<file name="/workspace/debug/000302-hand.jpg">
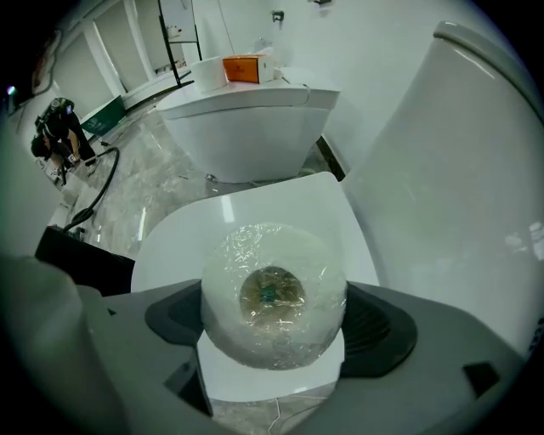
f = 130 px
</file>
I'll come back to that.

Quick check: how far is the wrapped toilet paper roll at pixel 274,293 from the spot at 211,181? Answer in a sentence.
I'd say 782 mm.
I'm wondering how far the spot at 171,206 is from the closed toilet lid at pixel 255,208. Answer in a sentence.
The distance is about 736 mm.
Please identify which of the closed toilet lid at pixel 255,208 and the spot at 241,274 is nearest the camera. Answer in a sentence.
The spot at 241,274 is closer.
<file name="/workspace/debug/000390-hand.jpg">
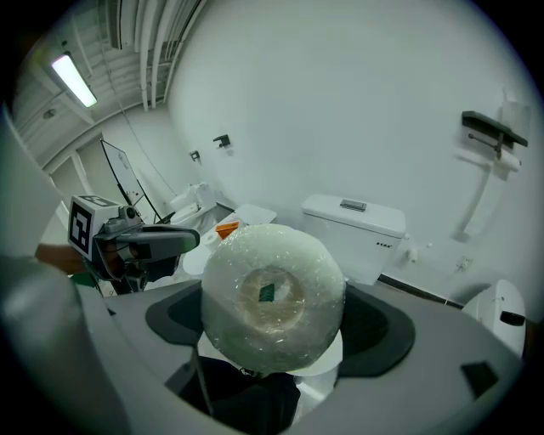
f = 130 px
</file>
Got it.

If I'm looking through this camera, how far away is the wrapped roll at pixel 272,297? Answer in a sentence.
I'd estimate 84 mm.
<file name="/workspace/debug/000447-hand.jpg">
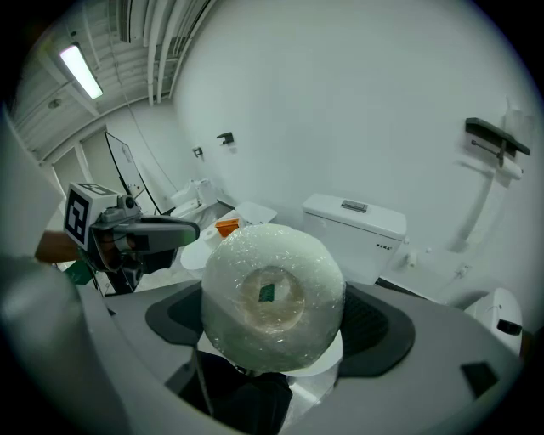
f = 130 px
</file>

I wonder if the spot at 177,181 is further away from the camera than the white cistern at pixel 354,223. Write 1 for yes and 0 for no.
1
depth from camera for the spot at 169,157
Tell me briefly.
2214 mm from the camera.
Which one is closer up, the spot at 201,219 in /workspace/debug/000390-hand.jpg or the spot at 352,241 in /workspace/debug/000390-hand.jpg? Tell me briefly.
The spot at 352,241 in /workspace/debug/000390-hand.jpg, by the look of it.
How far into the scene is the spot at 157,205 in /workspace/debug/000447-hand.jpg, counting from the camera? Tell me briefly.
Estimated at 2312 mm.
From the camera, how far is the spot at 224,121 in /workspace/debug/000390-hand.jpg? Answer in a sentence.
It's 987 mm away.
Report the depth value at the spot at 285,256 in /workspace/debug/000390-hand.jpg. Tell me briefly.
Somewhere near 85 mm.
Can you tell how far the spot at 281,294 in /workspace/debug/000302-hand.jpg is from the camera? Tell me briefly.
Looks like 68 mm.
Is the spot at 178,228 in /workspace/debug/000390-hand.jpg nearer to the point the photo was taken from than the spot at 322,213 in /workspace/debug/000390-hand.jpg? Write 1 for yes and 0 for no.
1
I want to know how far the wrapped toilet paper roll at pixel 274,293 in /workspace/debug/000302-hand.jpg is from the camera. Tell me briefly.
Close to 68 mm.
